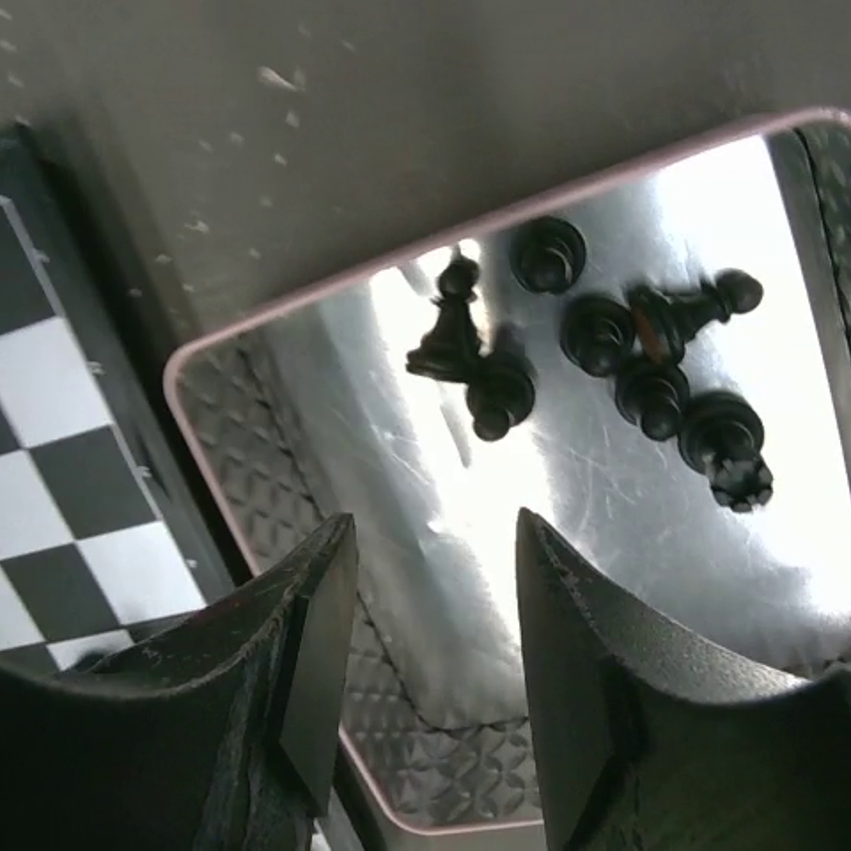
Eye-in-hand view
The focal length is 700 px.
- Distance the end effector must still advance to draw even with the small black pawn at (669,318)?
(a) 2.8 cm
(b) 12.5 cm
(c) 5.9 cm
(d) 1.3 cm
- c
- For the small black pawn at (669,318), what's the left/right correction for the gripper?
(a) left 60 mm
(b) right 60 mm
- b
